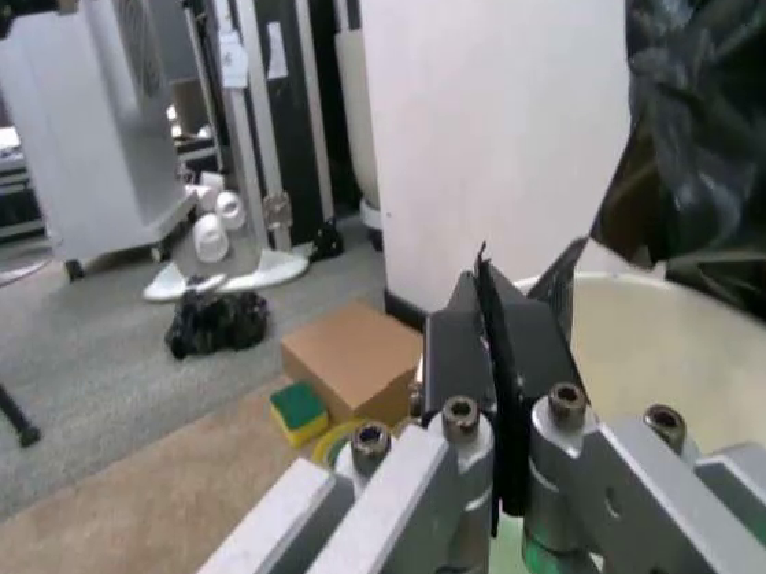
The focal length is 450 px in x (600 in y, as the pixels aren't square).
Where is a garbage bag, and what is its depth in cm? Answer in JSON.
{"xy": [211, 322], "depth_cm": 99.5}
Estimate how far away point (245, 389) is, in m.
0.87
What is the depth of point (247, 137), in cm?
121.4
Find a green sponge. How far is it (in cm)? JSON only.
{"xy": [296, 407], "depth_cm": 75.5}
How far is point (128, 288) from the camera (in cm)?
137.4
